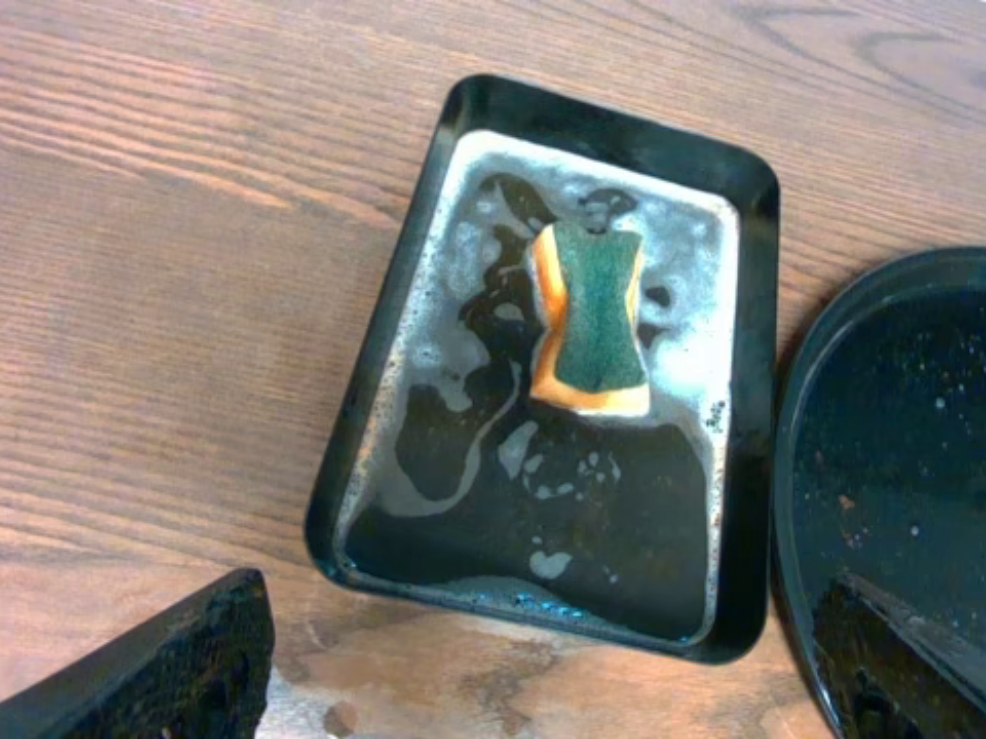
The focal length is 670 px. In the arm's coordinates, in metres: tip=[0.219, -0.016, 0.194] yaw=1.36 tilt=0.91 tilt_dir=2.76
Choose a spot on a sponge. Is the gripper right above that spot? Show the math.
Sponge: pixel (588, 378)
Spot straight below the gripper: (438, 654)
Gap right in the picture ~ 0.058 m
Gap up in the picture ~ 0.116 m
Picture right, in the arm's axes = (cos(yaw), sin(yaw)) = (cos(1.36), sin(1.36)) = (0.209, 0.978)
Picture up, in the arm's axes = (-sin(yaw), cos(yaw)) = (-0.978, 0.209)
Move = gap right * picture right + gap up * picture up = 0.058 * (0.209, 0.978) + 0.116 * (-0.978, 0.209) = (-0.101, 0.081) m
Goal = tip + move = (0.219, -0.016) + (-0.101, 0.081) = (0.118, 0.065) m
Length of the move = sqrt((-0.101)**2 + 0.081**2) = 0.129 m
Lined up (within 0.02 m)? 0.129 >= 0.02, so no
